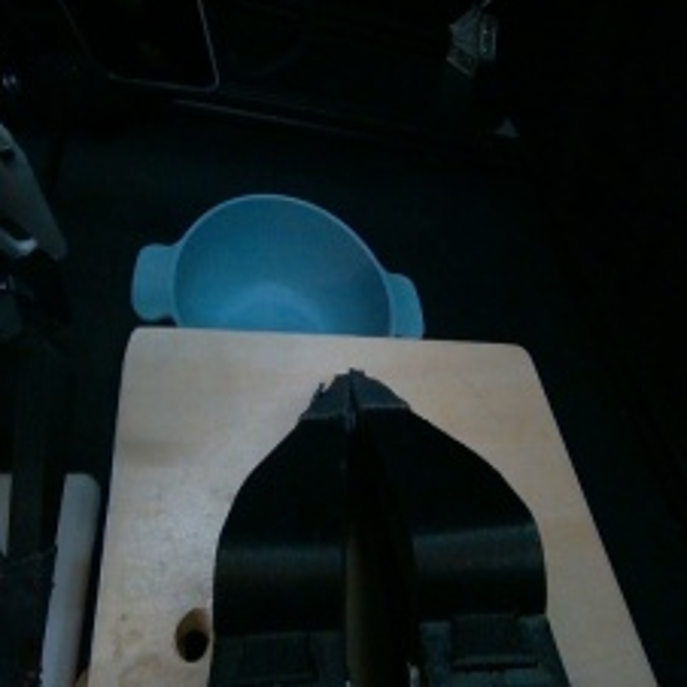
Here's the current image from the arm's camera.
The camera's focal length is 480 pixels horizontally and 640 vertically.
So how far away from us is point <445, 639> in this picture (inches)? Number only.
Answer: 2.8
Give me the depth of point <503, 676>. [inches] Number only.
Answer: 2.7
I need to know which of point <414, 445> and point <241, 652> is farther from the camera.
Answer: point <414, 445>
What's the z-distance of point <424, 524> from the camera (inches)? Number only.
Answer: 3.0
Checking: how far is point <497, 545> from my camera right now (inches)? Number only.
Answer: 2.9
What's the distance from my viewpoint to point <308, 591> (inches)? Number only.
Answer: 2.8
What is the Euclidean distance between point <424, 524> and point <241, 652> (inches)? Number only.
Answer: 1.2
